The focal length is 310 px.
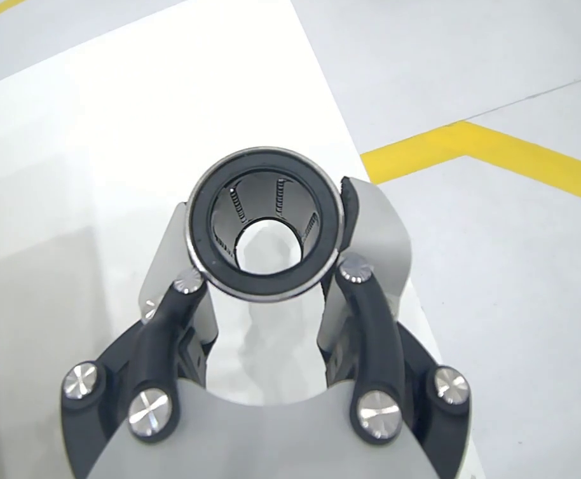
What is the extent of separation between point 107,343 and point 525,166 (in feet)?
3.134

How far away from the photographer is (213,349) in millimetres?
191

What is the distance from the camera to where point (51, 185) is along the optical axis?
0.222 meters

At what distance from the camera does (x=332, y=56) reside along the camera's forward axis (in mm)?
910

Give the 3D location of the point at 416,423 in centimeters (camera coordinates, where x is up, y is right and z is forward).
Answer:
(-4.2, 2.8, 7.2)

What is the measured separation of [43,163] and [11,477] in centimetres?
22.6

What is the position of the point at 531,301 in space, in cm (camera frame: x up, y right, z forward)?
(-14.5, 55.5, 70.9)

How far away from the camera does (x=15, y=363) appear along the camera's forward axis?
0.667ft

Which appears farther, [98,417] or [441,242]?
[441,242]

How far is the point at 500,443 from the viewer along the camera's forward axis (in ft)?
2.204

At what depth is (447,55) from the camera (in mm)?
854

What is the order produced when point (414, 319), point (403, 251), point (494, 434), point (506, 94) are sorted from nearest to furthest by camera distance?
point (403, 251) < point (414, 319) < point (494, 434) < point (506, 94)

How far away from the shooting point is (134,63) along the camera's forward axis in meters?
0.233

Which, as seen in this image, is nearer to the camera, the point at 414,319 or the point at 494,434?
the point at 414,319

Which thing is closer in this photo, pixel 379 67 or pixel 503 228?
pixel 503 228

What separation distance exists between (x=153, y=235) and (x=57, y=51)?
1450 mm

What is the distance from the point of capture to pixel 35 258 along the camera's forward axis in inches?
8.43

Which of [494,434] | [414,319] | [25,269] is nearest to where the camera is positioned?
[414,319]

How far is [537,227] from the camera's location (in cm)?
73.2

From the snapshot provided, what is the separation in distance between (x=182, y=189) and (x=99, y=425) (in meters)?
0.165

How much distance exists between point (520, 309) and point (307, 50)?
0.778 metres

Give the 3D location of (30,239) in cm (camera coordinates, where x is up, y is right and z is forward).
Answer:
(-0.1, -19.9, 21.7)
